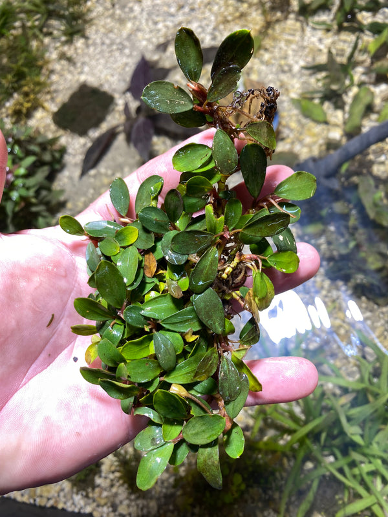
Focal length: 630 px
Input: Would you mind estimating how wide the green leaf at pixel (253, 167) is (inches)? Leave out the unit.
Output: 0.3
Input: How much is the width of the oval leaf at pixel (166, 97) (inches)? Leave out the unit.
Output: 0.4
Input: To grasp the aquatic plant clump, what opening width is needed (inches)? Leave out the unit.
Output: 3.3
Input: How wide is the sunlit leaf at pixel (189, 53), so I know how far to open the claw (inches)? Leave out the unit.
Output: 0.3
